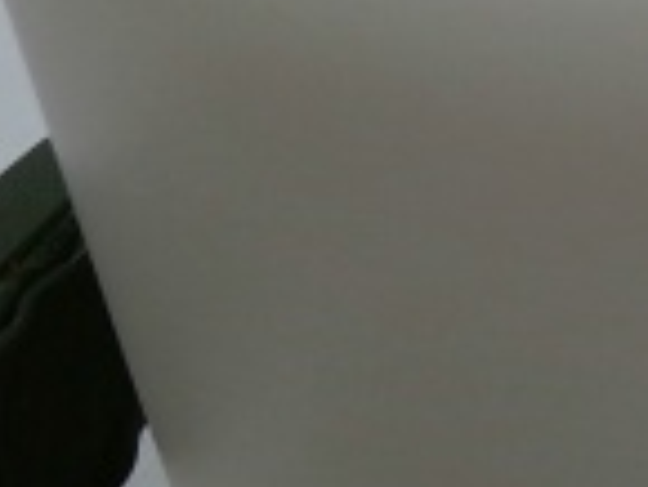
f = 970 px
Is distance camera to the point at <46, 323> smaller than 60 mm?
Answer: no
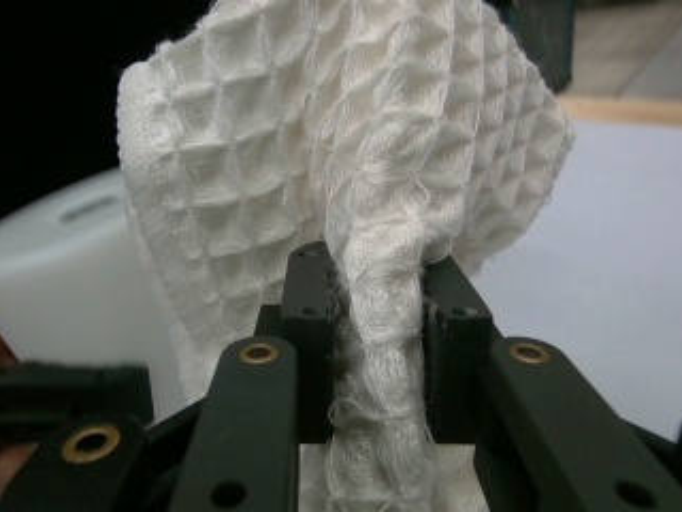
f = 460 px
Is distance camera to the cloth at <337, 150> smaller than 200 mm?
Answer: yes
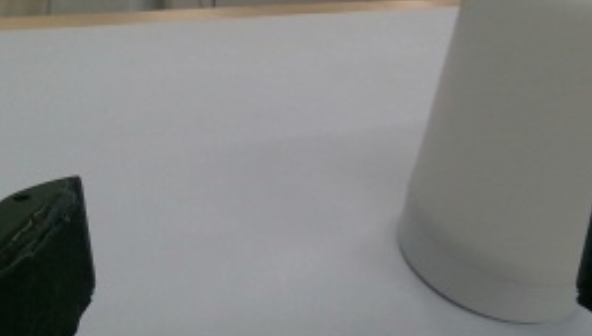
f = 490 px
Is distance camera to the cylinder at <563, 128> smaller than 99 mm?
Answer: no
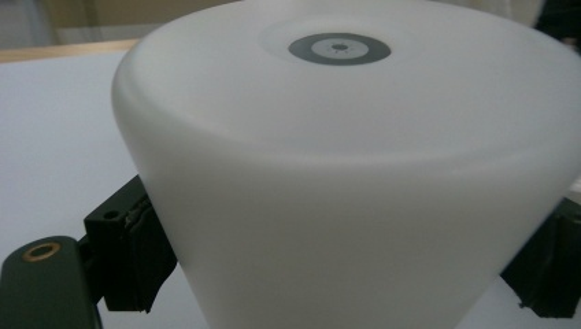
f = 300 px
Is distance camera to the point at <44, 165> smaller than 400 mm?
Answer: yes
